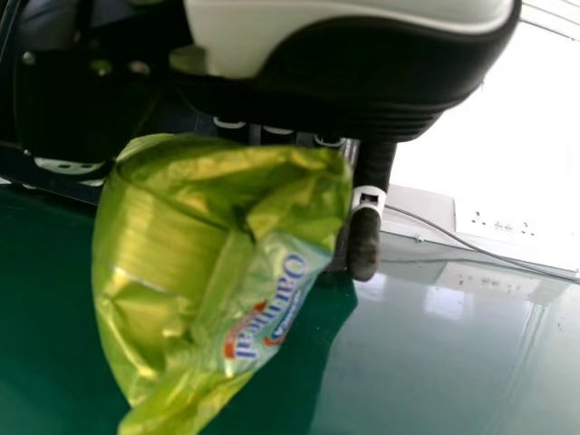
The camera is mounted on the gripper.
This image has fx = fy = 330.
the spot at pixel column 555, row 183 vs the spot at pixel column 554, row 255 farther:
The spot at pixel column 555, row 183.
the spot at pixel column 516, row 121 vs the spot at pixel column 564, row 254 farther:
The spot at pixel column 516, row 121.
the white socket strip at column 494, row 220 depth (from camera):
0.619 m.
distance camera to the spot at pixel column 513, row 223:
0.617 m.
direct distance the white socket strip at column 494, row 220–the spot at pixel column 516, row 121:
0.279 m.
depth to the spot at pixel column 525, row 92:
0.697 m.
